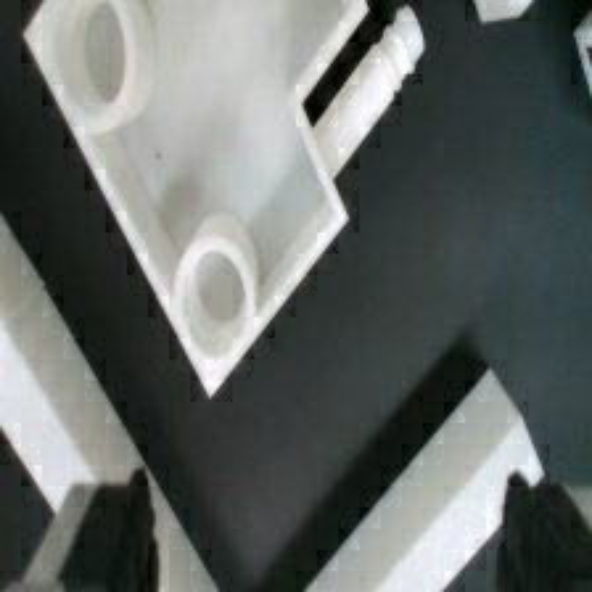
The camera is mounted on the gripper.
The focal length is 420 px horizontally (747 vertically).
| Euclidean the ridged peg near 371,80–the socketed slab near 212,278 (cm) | 8.6 |
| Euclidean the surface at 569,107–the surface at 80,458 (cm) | 23.0 |
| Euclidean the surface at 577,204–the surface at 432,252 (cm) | 6.9 |
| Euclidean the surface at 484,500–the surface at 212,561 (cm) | 13.5 |
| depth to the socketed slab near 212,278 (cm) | 19.2 |
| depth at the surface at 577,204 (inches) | 7.7 |
